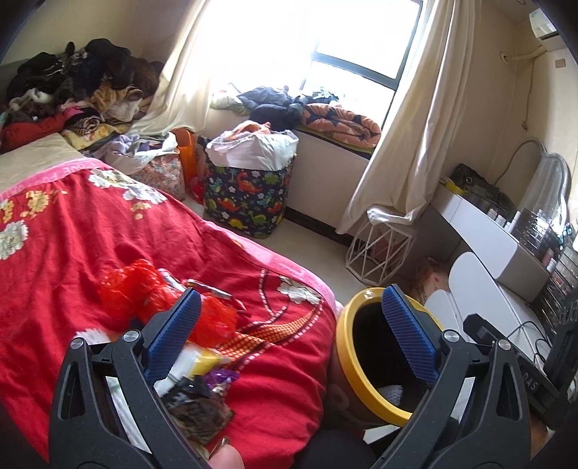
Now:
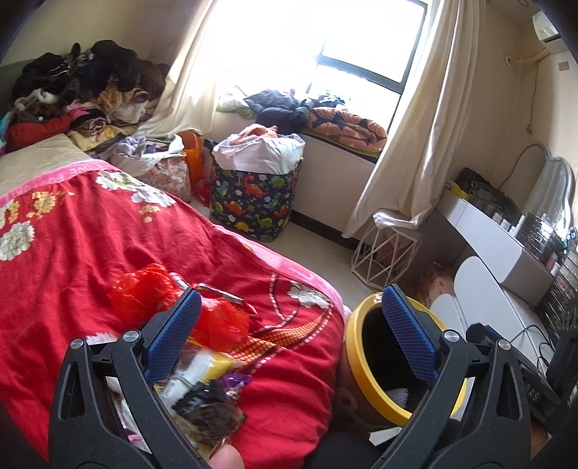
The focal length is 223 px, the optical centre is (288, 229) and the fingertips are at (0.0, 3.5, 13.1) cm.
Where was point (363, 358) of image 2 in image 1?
[354, 354]
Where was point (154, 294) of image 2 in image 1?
[142, 290]
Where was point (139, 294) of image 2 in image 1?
[127, 290]
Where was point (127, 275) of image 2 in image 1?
[116, 271]
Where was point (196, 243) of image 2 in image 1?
[186, 239]
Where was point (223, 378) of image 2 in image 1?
[210, 374]
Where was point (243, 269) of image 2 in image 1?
[233, 265]
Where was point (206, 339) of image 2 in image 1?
[193, 335]
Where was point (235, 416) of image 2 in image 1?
[221, 412]
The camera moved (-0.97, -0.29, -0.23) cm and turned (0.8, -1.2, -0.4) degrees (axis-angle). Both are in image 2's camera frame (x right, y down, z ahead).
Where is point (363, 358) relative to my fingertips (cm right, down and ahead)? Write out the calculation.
Match in image 1: (354, 354)
Lens distortion: too large to triangulate
Depth by eye ≈ 23.8 cm
Right of the camera ≈ 9.6 cm
Down from the camera ≈ 16.4 cm
From the fingertips = (right, down, depth) − fingertips = (9.6, 16.4, 23.8) − (0.0, 3.5, 13.1) = (9.6, 12.9, 10.7) cm
Between the fingers? no
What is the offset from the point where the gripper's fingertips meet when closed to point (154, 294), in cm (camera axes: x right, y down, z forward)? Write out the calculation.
Match in image 1: (142, 290)
Lens distortion: too large to triangulate
Depth by eye ≈ 18.0 cm
Right of the camera ≈ -12.9 cm
Down from the camera ≈ 6.3 cm
From the fingertips = (right, down, depth) − fingertips = (-12.9, 6.3, 18.0) − (0.0, 3.5, 13.1) = (-12.9, 2.8, 4.9) cm
Between the fingers? no
